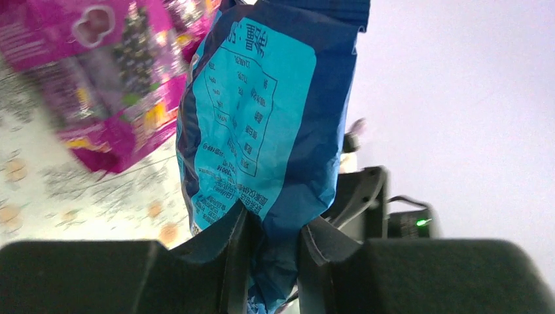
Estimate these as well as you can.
### If I'm looking through this camera, how far away is point 300,73 (millimetres)? Roughly is fine. Leave out the unit.
87

### the camera and point 311,277 less than 30 millimeters apart?
No

### Determine whether point 192,103 is located at a distance greater than 300 millimeters from the camera.
No

### Give me the depth of point 357,65. In millimetres, please. Roughly is fine. Leave out the unit.
692

### i need the depth for point 206,200
In millimetres, please. Roughly is fine. Leave out the unit.
128

### At what distance from the camera does point 95,118 appear (millimetres)? Roughly is fine. Leave out the unit.
221

### What's the camera's distance to point 358,234 (millimetres)? Roughly is fine. Leave out the unit.
254

